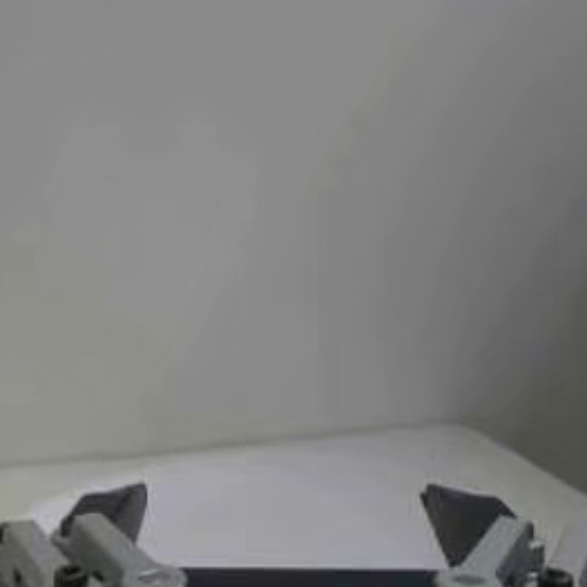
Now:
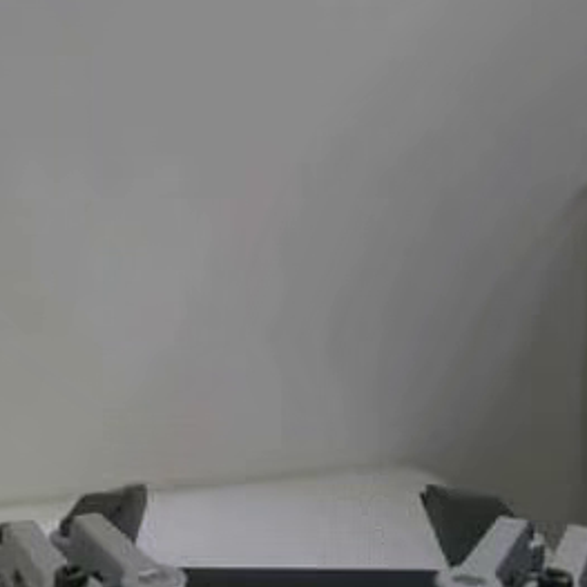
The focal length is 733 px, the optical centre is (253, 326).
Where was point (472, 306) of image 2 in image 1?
[522, 262]
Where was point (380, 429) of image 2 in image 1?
[427, 388]
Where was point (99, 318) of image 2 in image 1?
[144, 278]
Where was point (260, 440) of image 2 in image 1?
[306, 399]
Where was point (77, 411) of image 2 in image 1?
[124, 371]
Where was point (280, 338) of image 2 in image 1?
[325, 296]
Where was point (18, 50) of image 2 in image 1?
[59, 9]
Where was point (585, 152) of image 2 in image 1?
out of view
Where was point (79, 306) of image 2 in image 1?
[124, 267]
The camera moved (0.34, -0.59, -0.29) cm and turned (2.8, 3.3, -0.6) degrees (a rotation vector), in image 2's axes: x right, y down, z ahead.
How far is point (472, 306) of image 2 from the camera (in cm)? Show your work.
Match in image 1: (522, 262)
Lens distortion: small
Corrected for the turn = (522, 262) rotated by (-2.8, -3.3, 0.6) degrees = (475, 301)
Shift in y = 301 − 306 = -5 px, too small to triangulate
Estimated depth ≈ 81.4 cm
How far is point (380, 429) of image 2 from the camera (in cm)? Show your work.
Match in image 1: (427, 388)
Lens distortion: small
Corrected for the turn = (427, 388) rotated by (-2.8, -3.3, 0.6) degrees = (383, 425)
Shift in y = 425 − 429 = -4 px, too small to triangulate
Estimated depth ≈ 80.0 cm
